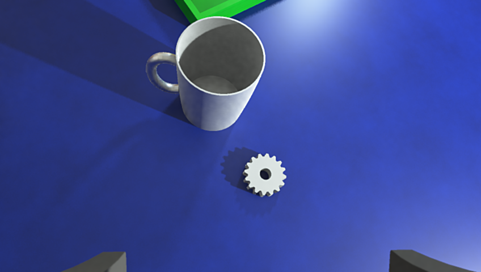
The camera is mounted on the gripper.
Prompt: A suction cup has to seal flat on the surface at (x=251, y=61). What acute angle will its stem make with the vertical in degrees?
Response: 88 deg

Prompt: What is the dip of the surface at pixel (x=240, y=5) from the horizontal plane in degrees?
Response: 90 deg

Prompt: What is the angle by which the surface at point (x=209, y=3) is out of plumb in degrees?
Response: 90 deg

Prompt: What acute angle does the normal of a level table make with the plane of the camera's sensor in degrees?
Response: 70 deg

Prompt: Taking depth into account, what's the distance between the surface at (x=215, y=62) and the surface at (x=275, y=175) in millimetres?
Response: 139 mm

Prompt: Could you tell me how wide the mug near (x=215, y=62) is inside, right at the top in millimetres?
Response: 76 mm

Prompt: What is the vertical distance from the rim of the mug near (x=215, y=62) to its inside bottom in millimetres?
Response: 103 mm

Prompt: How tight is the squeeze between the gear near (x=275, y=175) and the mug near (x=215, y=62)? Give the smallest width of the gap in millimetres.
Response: 44 mm

